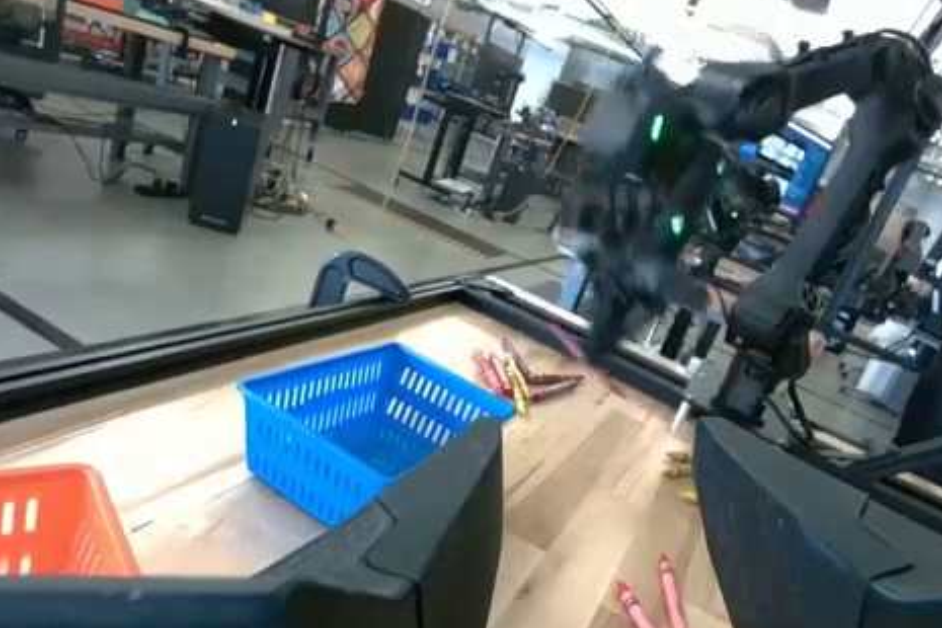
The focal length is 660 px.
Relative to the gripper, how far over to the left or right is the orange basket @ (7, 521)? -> 0.216 m left
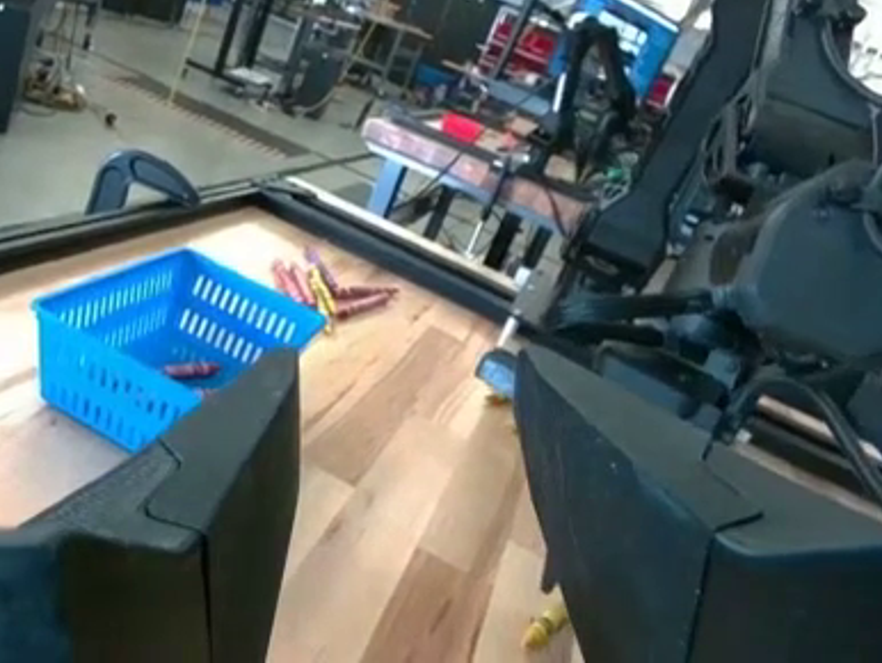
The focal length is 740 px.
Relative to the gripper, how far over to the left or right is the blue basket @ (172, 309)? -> 0.131 m left
